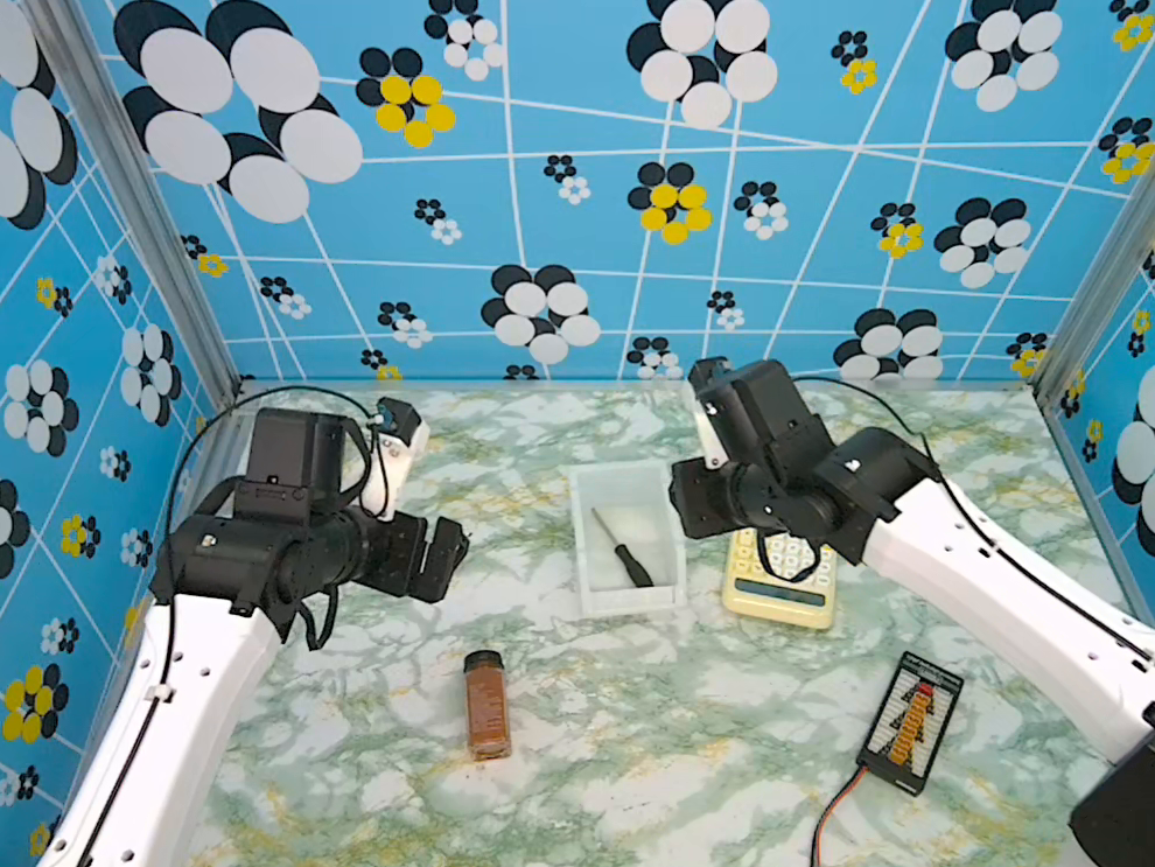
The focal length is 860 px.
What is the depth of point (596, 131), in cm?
97.7
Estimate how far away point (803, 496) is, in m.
0.57
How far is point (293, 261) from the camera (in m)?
1.10
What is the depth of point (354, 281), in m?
1.15
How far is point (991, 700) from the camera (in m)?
0.93
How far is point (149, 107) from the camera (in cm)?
94.3
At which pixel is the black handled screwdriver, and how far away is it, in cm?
(636, 572), 101.8 cm
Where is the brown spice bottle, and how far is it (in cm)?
(487, 680), 91.0 cm
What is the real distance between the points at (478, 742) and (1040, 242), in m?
0.90
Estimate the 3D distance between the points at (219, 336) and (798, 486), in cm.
92.1
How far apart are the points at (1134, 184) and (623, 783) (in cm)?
90.8
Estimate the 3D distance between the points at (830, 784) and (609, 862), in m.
0.24
